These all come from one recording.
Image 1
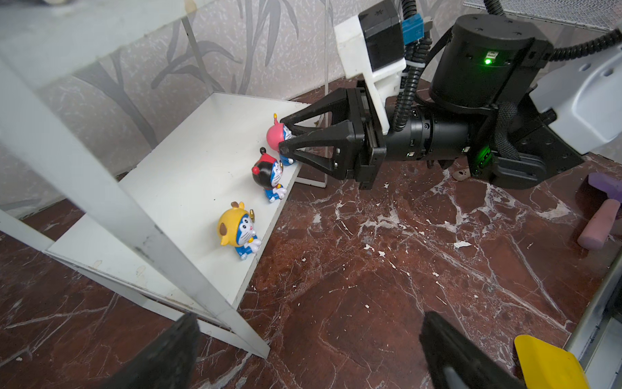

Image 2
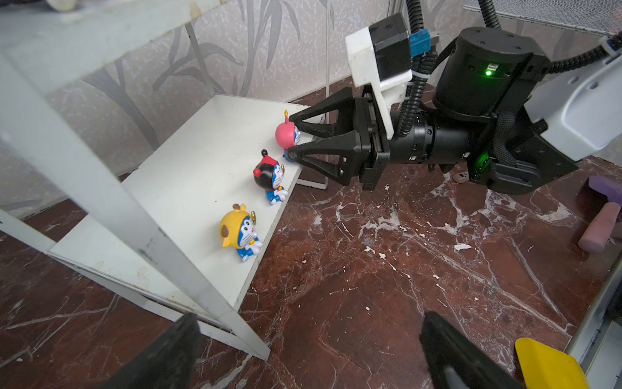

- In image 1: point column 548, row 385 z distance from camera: 248 millimeters
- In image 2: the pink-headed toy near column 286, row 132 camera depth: 250 millimeters
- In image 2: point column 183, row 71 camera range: 519 millimeters
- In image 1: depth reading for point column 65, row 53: 60 millimeters
